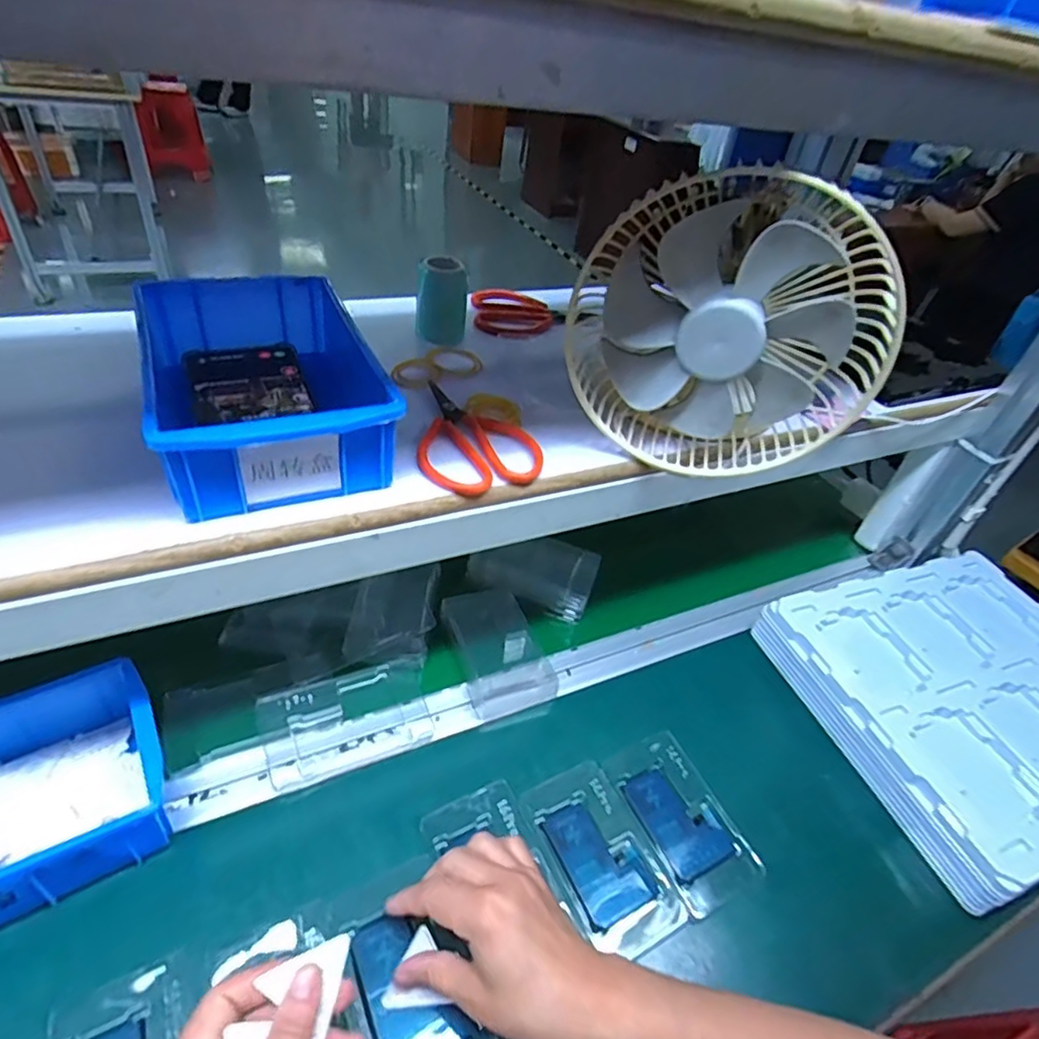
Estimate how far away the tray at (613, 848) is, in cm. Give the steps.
Opposite edges: (552, 777), (650, 949)
Actual size ≈ 14.9 cm
Apparent size = √((650 − 552)² + (949 − 777)²) = 198 px
Focal length ≈ 610 px
Distance from the camera = focal length × actual size / apparent size = 610 × 14.9 / 198 = 45.9 cm
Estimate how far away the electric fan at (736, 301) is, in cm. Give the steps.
Opposite edges: (567, 318), (907, 318)
Actual size ≈ 22.8 cm
Apparent size = 907 − 567 = 340 px
Distance from the camera = focal length × actual size / apparent size = 610 × 22.8 / 340 = 40.9 cm
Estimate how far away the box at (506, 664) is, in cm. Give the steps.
Opposite edges: (475, 592), (519, 713)
Actual size ≈ 12.2 cm
Apparent size = √((519 − 475)² + (713 − 592)²) = 129 px
Distance from the camera = focal length × actual size / apparent size = 610 × 12.2 / 129 = 57.7 cm
